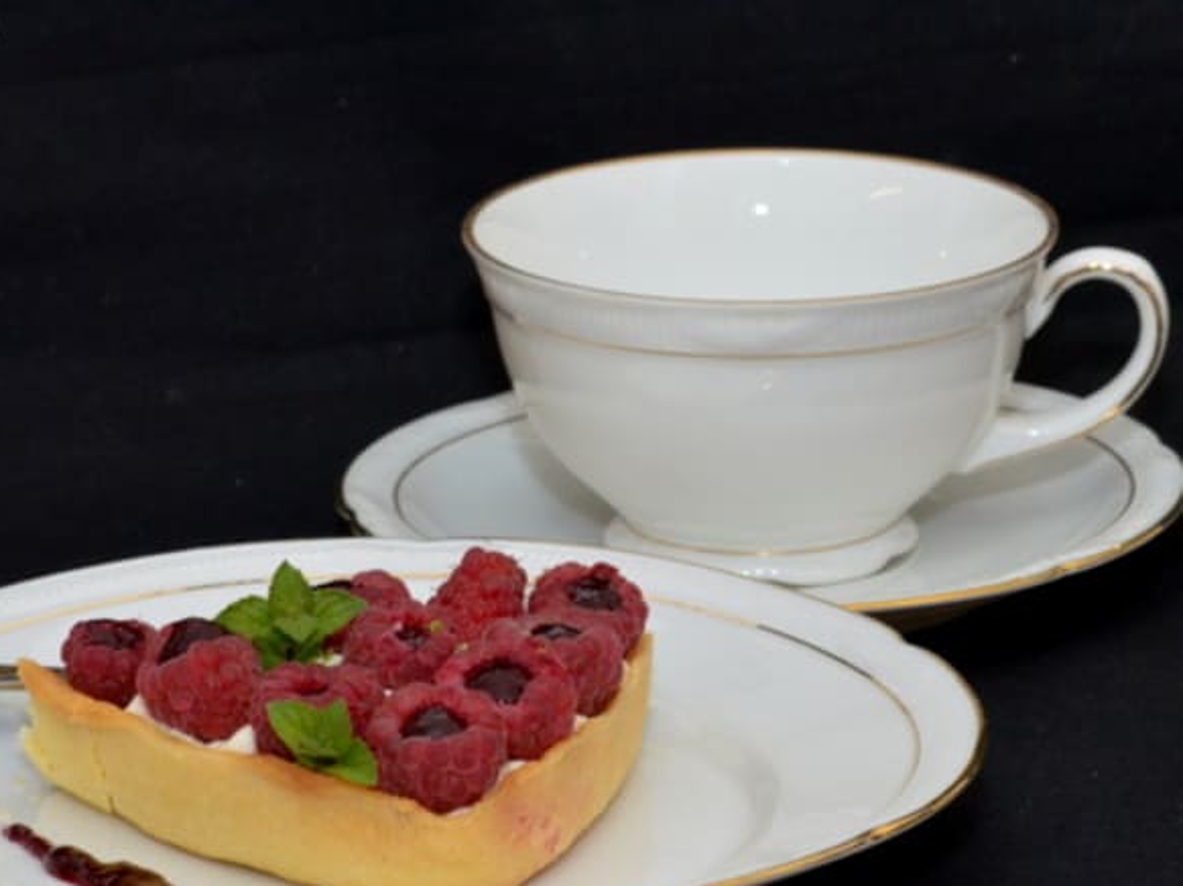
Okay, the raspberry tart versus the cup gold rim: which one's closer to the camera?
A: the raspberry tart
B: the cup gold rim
A: the raspberry tart
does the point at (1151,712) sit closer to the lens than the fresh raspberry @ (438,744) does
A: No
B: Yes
A: No
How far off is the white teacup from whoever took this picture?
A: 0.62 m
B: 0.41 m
A: 0.62 m
